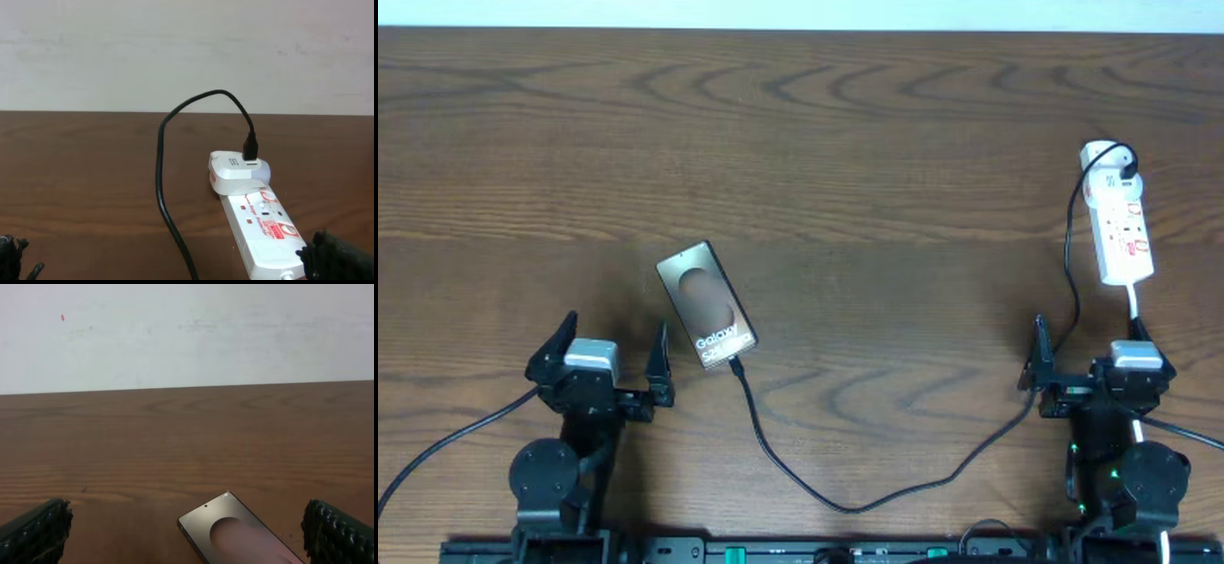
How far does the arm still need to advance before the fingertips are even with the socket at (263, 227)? Looks like 17 centimetres.
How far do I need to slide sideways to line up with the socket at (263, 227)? It's 11 centimetres to the right.
